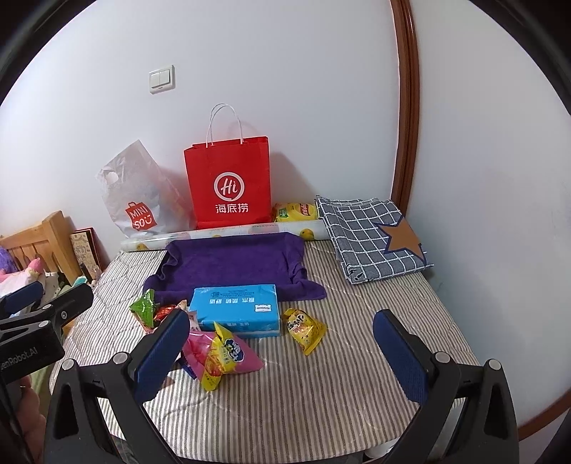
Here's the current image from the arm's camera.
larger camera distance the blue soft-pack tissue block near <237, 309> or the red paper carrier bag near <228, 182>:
the red paper carrier bag
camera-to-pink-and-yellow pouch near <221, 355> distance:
27.6 cm
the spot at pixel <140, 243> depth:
56.3 cm
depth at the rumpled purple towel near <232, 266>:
52.8 cm
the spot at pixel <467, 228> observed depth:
42.0 cm
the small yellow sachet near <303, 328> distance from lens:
34.8 cm
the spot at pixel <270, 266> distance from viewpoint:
52.5 cm
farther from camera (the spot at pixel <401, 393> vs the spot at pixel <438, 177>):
the spot at pixel <438, 177>
